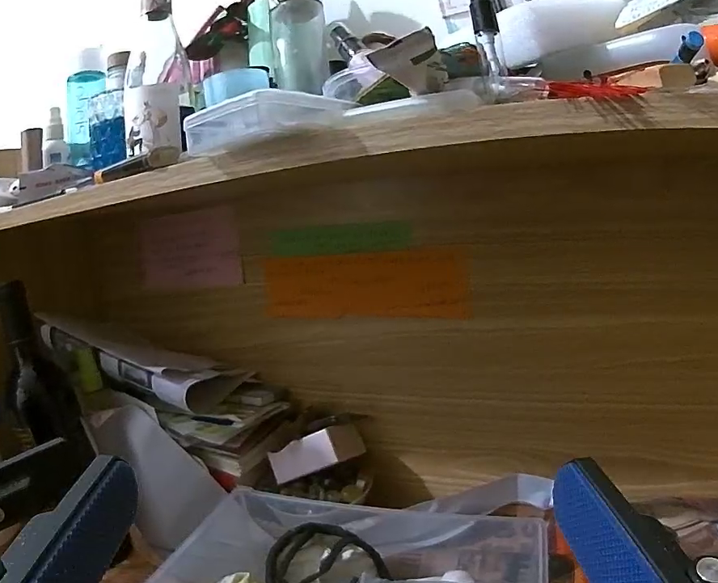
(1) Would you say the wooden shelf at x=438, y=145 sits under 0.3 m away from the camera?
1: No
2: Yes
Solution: 2
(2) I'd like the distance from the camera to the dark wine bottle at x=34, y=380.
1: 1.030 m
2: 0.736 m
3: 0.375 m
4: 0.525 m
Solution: 3
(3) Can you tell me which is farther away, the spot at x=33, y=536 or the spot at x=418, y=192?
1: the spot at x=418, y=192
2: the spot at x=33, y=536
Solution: 1
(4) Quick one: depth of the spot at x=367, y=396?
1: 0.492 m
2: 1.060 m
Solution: 1
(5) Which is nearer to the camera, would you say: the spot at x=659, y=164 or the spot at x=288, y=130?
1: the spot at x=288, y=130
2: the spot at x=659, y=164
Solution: 1
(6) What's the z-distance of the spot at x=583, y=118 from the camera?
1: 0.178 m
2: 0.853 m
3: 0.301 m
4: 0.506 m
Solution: 1
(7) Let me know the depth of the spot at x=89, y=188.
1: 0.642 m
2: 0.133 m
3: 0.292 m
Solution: 3
